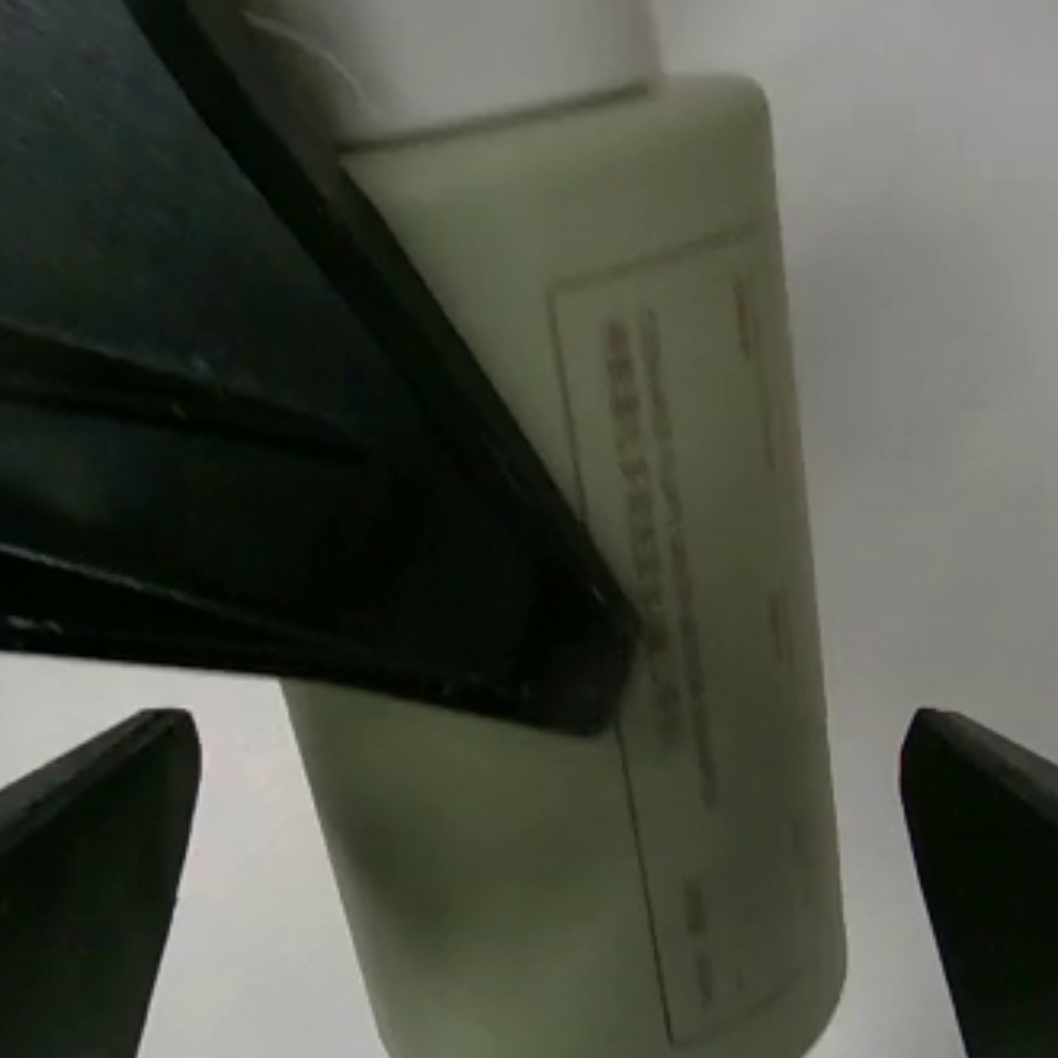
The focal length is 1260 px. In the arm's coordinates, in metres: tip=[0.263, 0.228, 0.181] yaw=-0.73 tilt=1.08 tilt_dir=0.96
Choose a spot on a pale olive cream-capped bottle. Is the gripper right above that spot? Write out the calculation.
Pale olive cream-capped bottle: pixel (626, 726)
Going straight down, the gripper lands at: (543, 741)
Gap right in the picture ≈ 0.013 m
Gap up in the picture ≈ 0.000 m
Picture right, in the arm's axes = (cos(yaw), sin(yaw)) = (cos(-0.73), sin(-0.73)) = (0.745, -0.667)
Picture up, in the arm's axes = (-sin(yaw), cos(yaw)) = (0.667, 0.745)
Move = gap right × picture right + gap up × picture up = 0.013 × (0.745, -0.667) + 0.000 × (0.667, 0.745) = (0.010, -0.009) m
New position = tip + move = (0.263, 0.228) + (0.010, -0.009) = (0.273, 0.219) m
Distance to move = √(0.010² + (-0.009)²) = 0.013 m
Lined up (within 0.02 m)? 0.013 < 0.02, so yes
